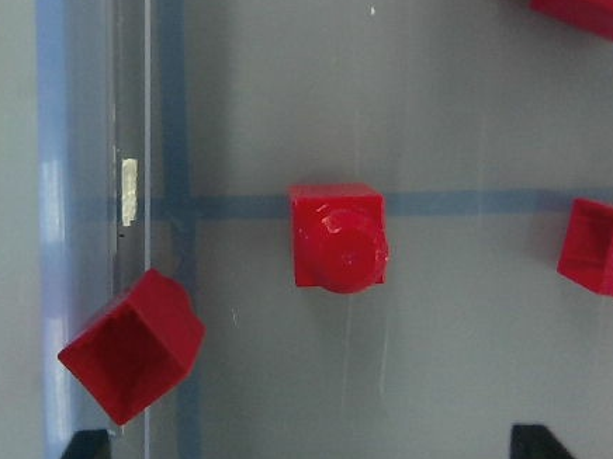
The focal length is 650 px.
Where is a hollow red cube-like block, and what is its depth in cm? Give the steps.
Location: (132, 343)
Edge pixels: (106, 310), (176, 385)
Apparent size = √((176 - 106)² + (385 - 310)²) = 103 px
True size ≈ 3.3 cm
Distance = focal length × true size / apparent size = 650 × 3.3 / 103 = 20.8 cm
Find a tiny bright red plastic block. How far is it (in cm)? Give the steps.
Location: (338, 236)
Edge pixels: (291, 240), (385, 237)
Apparent size = √((385 - 291)² + (240 - 237)²) = 94 px
True size ≈ 3.1 cm
Distance = focal length × true size / apparent size = 650 × 3.1 / 94 = 21.4 cm
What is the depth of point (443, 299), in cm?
26.9
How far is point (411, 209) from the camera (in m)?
0.26
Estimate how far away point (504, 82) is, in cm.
25.6
